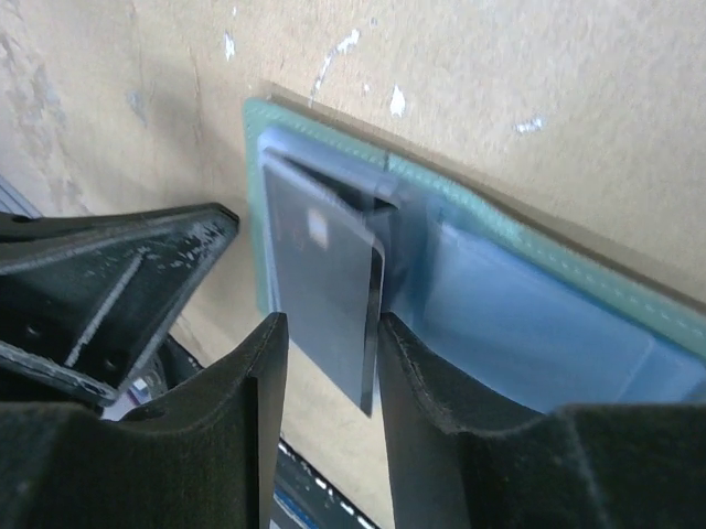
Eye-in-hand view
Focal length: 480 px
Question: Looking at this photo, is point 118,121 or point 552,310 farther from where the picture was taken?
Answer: Point 118,121.

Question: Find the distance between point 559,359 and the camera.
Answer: 12.2cm.

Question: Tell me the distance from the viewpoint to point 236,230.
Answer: 18.1cm.

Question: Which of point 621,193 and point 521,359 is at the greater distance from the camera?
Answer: Point 521,359.

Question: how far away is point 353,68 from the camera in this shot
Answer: 13.6cm.

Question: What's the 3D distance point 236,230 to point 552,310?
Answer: 11.4cm.

